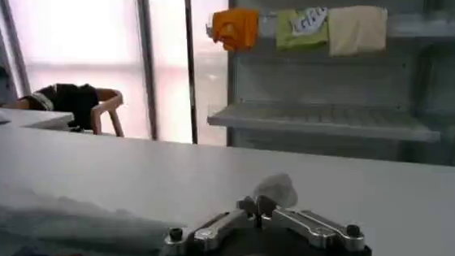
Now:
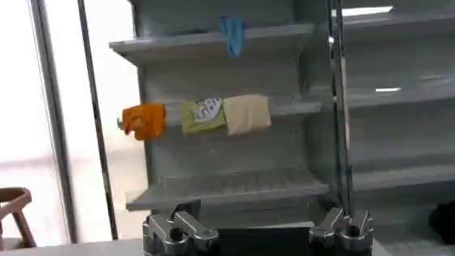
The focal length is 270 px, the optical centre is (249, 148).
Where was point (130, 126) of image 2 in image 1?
[219, 33]
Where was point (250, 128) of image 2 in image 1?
[357, 49]
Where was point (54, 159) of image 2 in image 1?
[141, 66]
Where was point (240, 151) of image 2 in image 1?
[330, 80]
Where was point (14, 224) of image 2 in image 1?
[109, 121]
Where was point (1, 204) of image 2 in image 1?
[99, 102]
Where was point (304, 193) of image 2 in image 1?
[404, 137]
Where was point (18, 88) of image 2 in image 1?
out of view
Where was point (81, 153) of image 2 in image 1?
[166, 63]
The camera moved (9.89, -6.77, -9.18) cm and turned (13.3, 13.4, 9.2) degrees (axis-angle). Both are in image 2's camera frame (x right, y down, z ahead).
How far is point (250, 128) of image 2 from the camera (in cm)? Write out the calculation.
Match in image 1: (357, 49)
Lens distortion: small
Corrected for the turn = (357, 49) rotated by (-13.3, -13.4, -9.2) degrees = (275, 110)
Parallax in x = 275 - 250 = 25 px
Pixels from centre = 275 - 249 = 26 px
Depth = (focal length * move right - pixels from centre * move ahead) / parallax = (270 * 9.89 - 26 * (-9.18)) / 25 = (2670.3 - (-238.68)) / 25 = 2908.98 / 25 = 116.4 cm
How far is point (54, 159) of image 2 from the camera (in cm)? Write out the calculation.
Match in image 1: (141, 66)
Lens distortion: small
Corrected for the turn = (141, 66) rotated by (-13.3, -13.4, -9.2) degrees = (56, 150)
Parallax in y = 150 - 159 = -9 px, too small to triangulate
Depth by eye: about 183.2 cm
